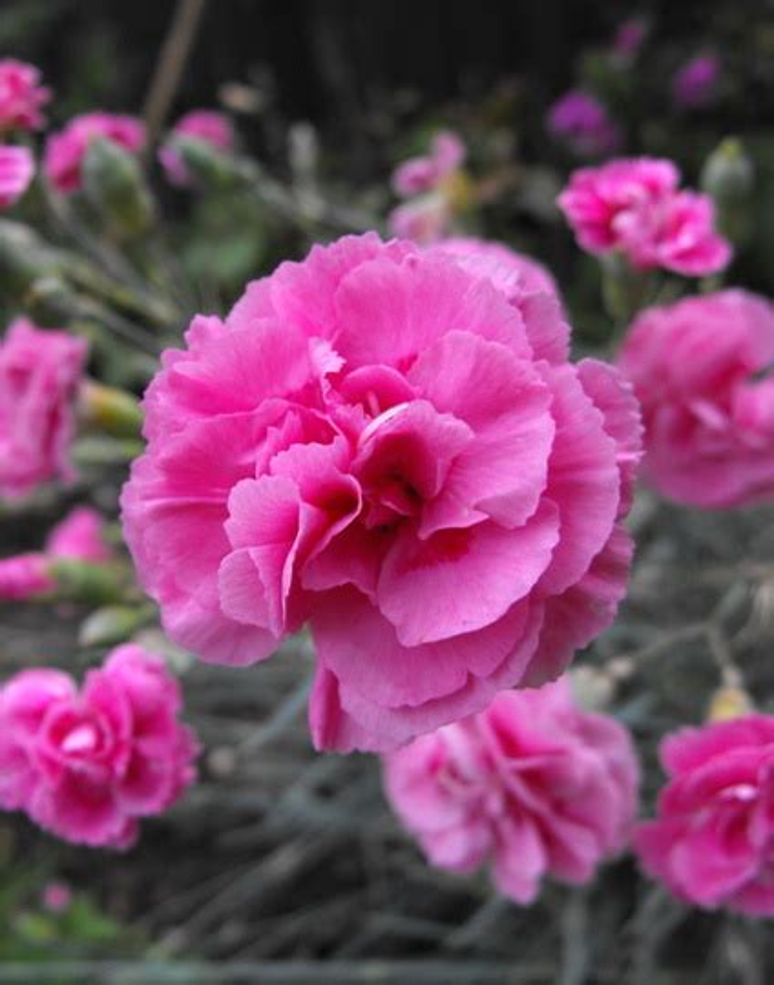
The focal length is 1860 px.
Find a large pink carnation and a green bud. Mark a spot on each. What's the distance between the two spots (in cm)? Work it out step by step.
Large pink carnation: pixel (386, 486), depth ≈ 19.2 cm
Green bud: pixel (117, 188), depth ≈ 28.8 cm
Offset across the image ≈ 6.2 cm
Depth offset = 28.8 - 19.2 = 9.6 cm
Straight-line distance = √(offset across the image² + depth offset²) = √(6.2² + 9.6²) = 11.4 cm
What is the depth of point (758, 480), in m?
0.26
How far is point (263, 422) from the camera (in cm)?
19.0
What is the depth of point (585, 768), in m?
0.25
